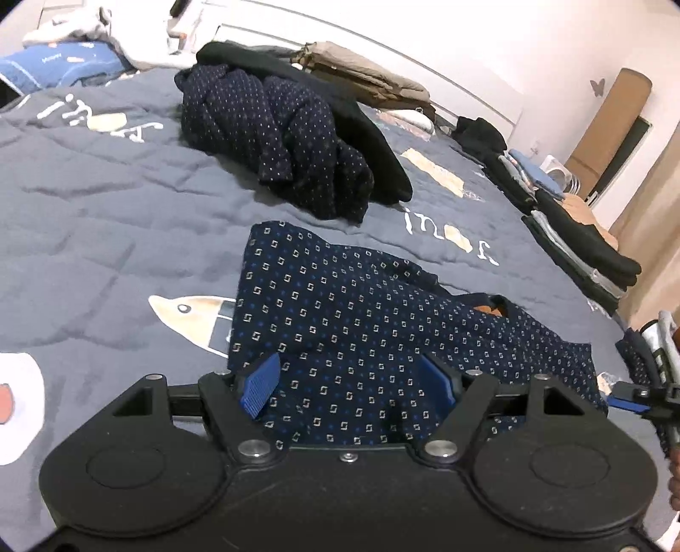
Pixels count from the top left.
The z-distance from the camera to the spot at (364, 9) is 1111 millimeters.
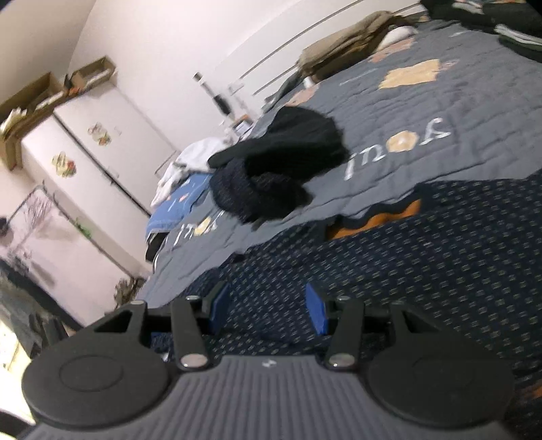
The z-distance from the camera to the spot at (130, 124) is 2004 millimeters.
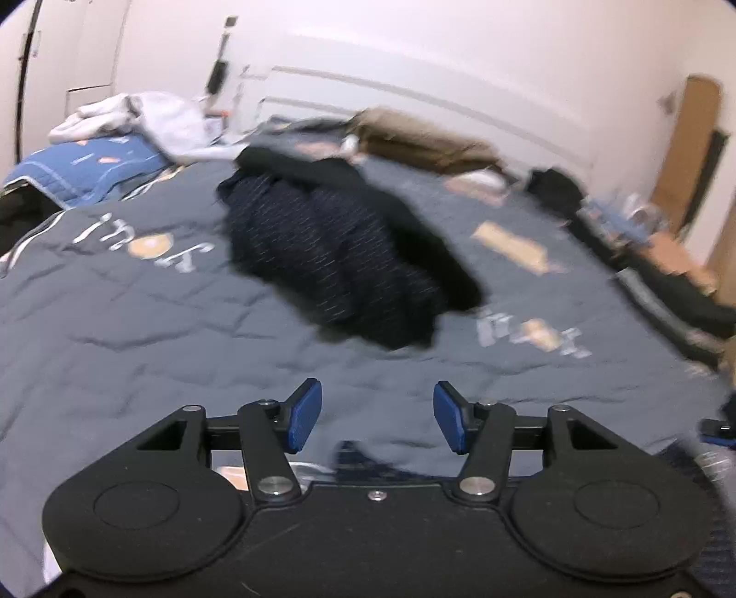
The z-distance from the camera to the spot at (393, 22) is 1190 millimeters.
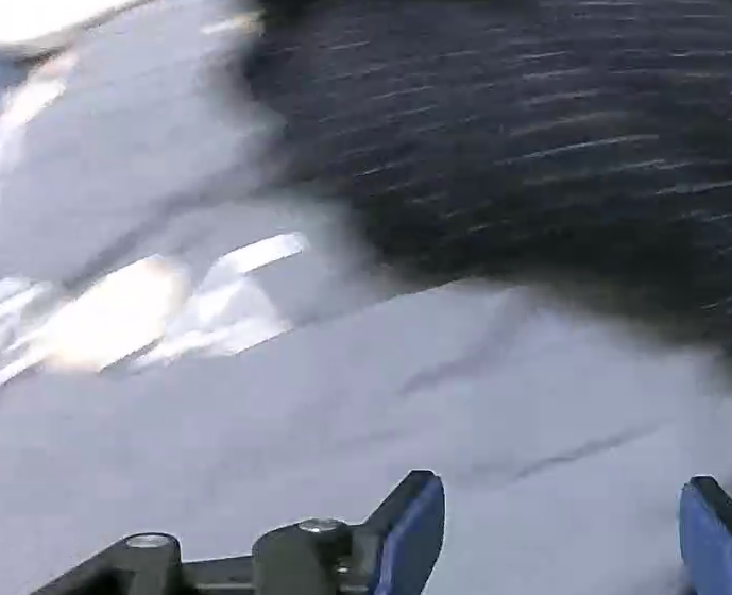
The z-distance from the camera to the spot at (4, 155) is 531 millimeters.
